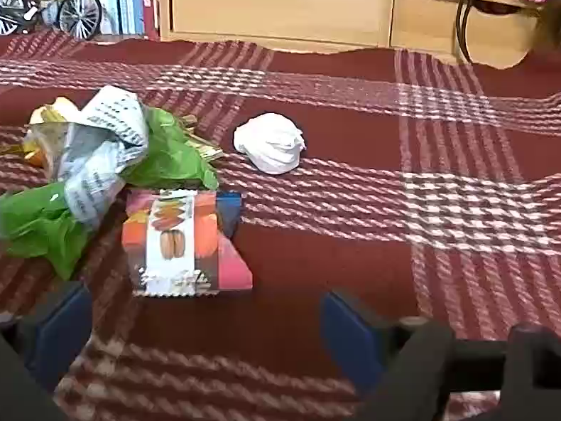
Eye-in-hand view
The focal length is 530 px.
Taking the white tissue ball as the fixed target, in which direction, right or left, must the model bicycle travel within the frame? right
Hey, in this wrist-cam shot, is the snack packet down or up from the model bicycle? down
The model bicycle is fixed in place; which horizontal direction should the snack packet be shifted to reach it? left
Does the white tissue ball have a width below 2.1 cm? no
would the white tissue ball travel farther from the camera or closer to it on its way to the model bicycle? farther
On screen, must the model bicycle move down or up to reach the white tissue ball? down
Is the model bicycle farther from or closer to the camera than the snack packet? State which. farther
